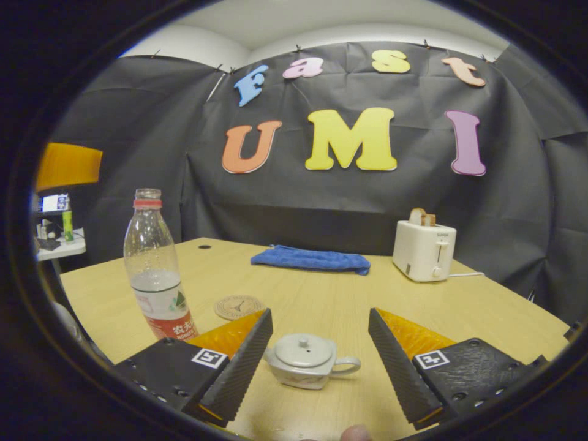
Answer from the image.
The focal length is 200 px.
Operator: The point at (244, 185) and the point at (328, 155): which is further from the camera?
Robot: the point at (244, 185)
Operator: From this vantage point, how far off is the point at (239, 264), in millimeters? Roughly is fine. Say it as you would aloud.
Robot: five hundred seventy-one millimetres
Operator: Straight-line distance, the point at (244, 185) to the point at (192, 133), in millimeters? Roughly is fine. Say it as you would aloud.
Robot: six hundred fifty millimetres
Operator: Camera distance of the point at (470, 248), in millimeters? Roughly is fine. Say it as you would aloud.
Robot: four hundred eighty-seven millimetres
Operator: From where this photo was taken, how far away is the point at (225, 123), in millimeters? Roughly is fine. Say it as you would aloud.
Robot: nine hundred forty-two millimetres
